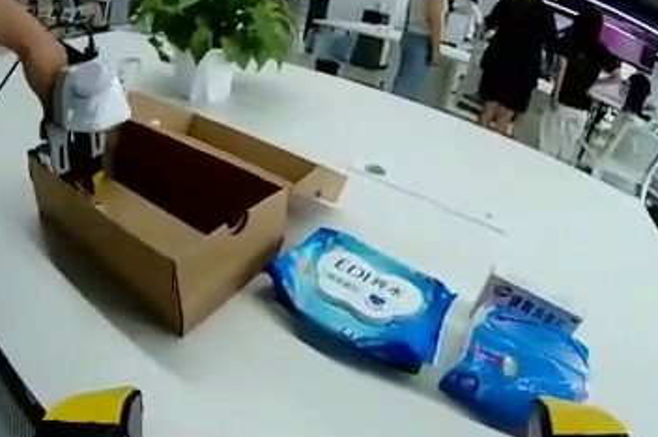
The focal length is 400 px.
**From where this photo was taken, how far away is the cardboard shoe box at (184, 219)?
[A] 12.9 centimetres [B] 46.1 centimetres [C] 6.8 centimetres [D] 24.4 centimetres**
[B]

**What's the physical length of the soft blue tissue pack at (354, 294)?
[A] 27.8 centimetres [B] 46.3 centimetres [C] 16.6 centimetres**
[C]

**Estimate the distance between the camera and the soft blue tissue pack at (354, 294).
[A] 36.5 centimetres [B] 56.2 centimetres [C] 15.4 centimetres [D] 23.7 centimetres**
[A]

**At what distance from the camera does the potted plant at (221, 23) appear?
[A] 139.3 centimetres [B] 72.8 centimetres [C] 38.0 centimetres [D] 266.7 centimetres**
[B]

